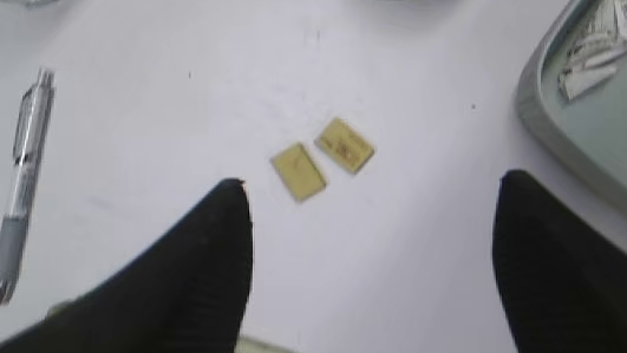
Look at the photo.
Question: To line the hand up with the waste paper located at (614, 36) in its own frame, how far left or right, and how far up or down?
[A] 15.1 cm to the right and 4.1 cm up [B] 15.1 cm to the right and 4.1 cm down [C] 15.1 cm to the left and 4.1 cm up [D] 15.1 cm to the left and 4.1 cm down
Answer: [B] 15.1 cm to the right and 4.1 cm down

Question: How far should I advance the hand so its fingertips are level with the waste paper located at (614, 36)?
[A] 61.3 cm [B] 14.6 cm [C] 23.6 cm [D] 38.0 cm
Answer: [C] 23.6 cm

